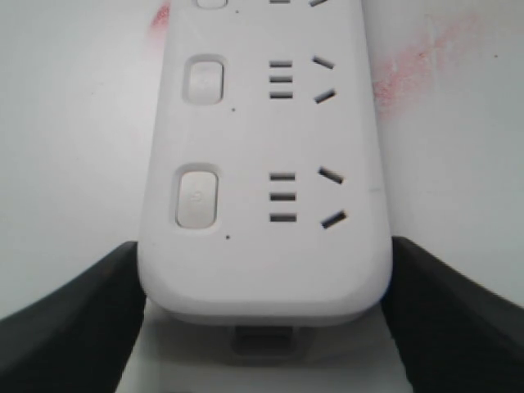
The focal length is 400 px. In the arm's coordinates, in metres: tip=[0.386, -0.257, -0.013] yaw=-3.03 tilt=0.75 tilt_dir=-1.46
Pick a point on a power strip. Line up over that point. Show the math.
Power strip: pixel (264, 231)
Going straight down, the gripper lands at: (266, 285)
Offset right in the picture ≈ -0.001 m
Offset up in the picture ≈ 0.010 m
Picture right, in the arm's axes = (cos(yaw), sin(yaw)) = (cos(-3.03), sin(-3.03)) = (-0.994, -0.111)
Picture up, in the arm's axes = (-sin(yaw), cos(yaw)) = (0.111, -0.994)
Move = offset right × picture right + offset up × picture up = -0.001 × (-0.994, -0.111) + 0.010 × (0.111, -0.994) = (0.002, -0.010) m
Goal = tip + move = (0.386, -0.257) + (0.002, -0.010) = (0.388, -0.267) m
Distance to move = √(0.002² + (-0.010)²) = 0.010 m
Lined up before the move (within 0.02 m)? 0.010 < 0.02, so yes
